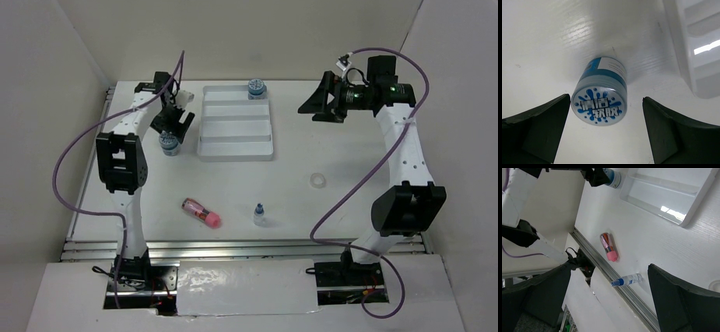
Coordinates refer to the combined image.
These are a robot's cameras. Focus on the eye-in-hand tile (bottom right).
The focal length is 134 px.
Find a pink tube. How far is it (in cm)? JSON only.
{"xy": [609, 247], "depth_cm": 57.5}
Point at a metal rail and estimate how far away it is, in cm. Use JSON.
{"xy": [604, 267], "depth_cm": 66.1}
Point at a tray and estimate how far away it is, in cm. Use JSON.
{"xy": [661, 197], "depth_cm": 42.1}
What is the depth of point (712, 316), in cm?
5.4
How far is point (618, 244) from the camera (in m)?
0.578
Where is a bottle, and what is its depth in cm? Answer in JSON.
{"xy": [627, 279], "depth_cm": 44.2}
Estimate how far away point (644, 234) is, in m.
0.478
